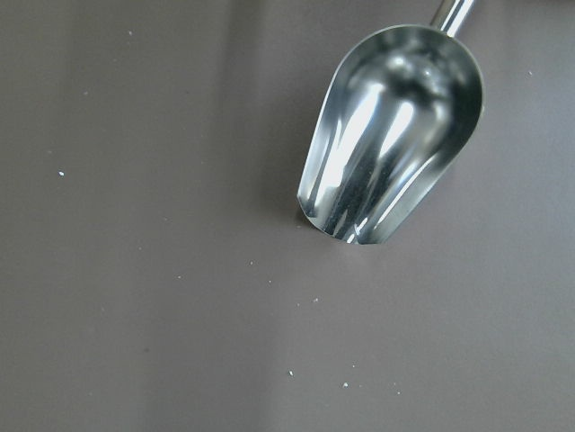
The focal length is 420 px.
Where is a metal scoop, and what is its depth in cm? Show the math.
Location: (400, 112)
Edge pixels: (328, 88), (464, 143)
Size in pixels = √((464 - 328)² + (143 - 88)²) = 147 px
Actual size ≈ 9.4 cm
Depth = focal length · actual size / size in pixels = 420 · 9.4 / 147 = 26.9 cm
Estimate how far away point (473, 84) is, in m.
0.262
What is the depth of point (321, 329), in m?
0.298
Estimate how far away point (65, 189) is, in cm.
31.2
